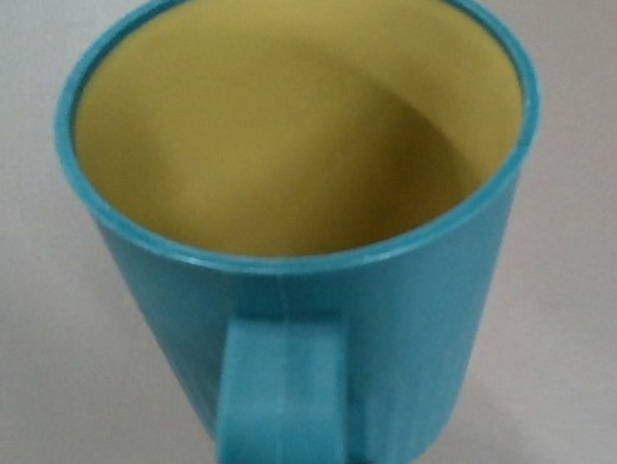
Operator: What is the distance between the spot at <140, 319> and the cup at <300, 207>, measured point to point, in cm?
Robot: Roughly 13.0 centimetres
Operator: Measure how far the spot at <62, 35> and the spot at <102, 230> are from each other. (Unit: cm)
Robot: Roughly 25.6 centimetres
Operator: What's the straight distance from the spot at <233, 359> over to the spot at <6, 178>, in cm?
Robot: Roughly 25.0 centimetres
